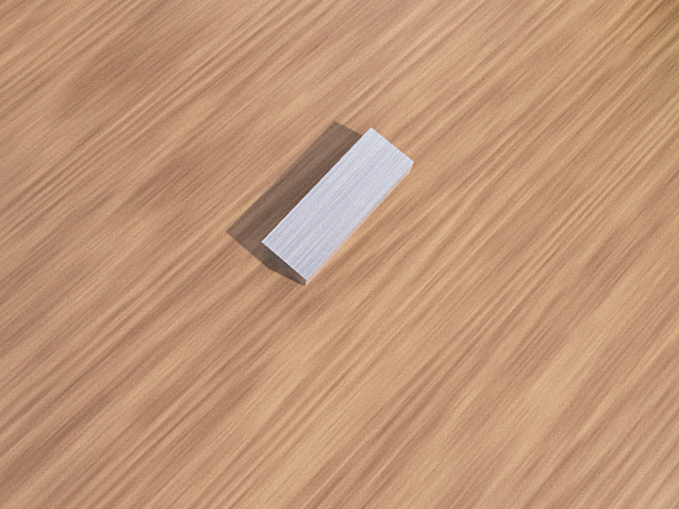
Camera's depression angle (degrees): 72
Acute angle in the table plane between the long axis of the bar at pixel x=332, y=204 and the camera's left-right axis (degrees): 50
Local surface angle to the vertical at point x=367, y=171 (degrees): 90
